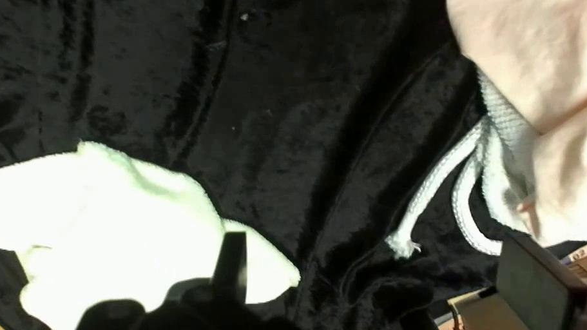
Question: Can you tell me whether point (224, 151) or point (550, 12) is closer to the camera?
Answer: Point (550, 12) is the nearer one.

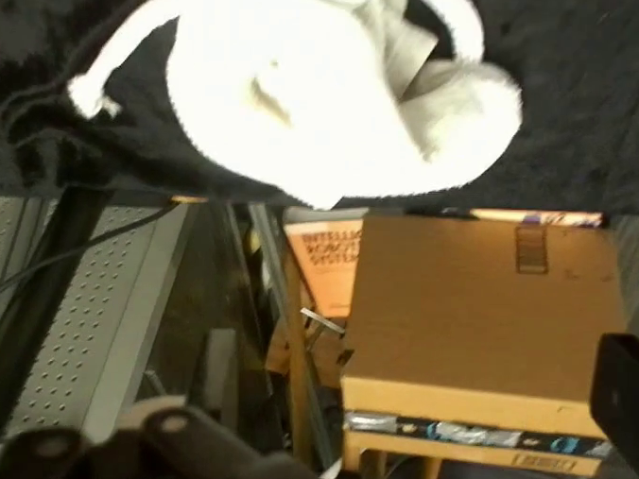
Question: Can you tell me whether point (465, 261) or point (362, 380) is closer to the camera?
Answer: Point (362, 380) is the nearer one.

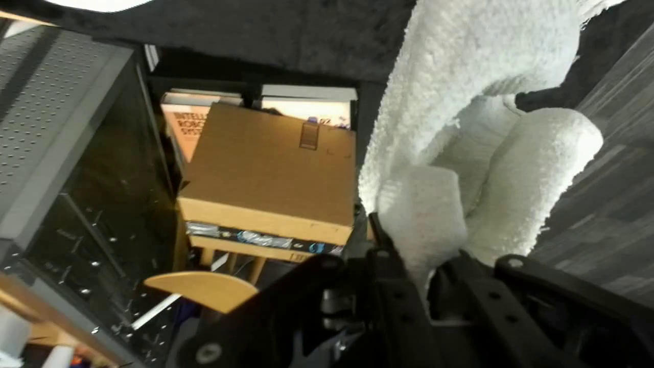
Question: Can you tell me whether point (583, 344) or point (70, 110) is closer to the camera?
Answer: Point (583, 344) is the nearer one.

